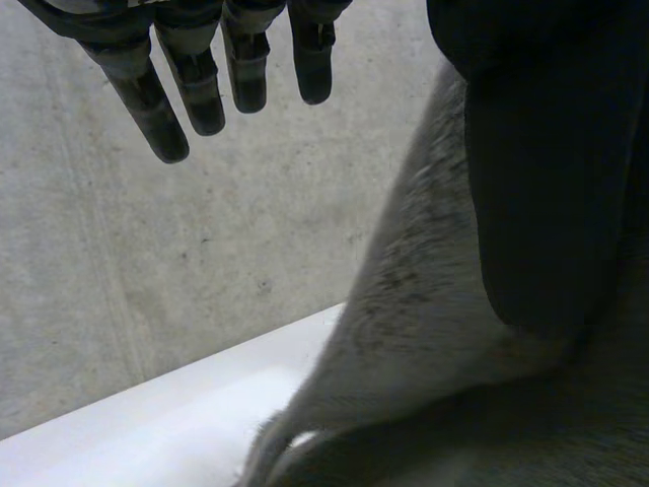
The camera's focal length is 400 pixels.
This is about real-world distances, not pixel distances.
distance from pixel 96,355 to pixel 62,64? 0.382 m
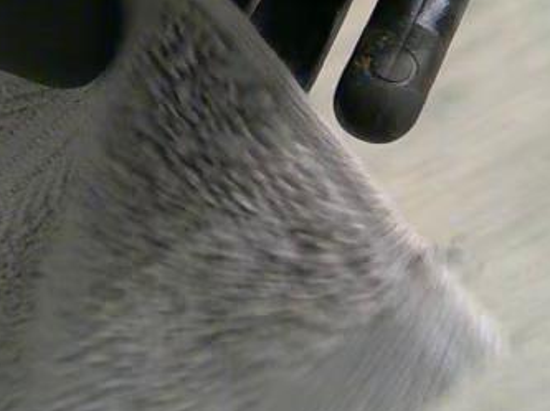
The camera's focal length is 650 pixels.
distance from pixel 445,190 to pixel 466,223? 0.033 m
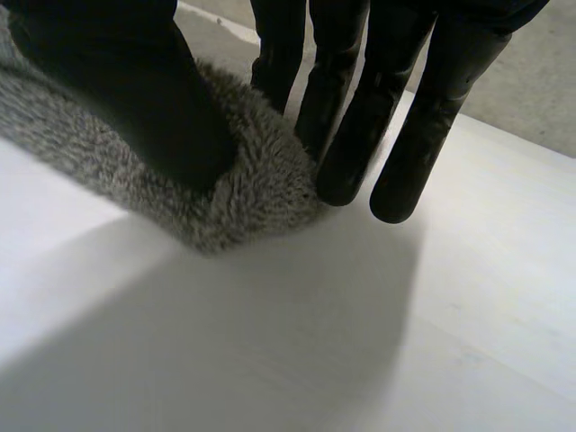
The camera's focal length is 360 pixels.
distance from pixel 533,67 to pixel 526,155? 0.137 m
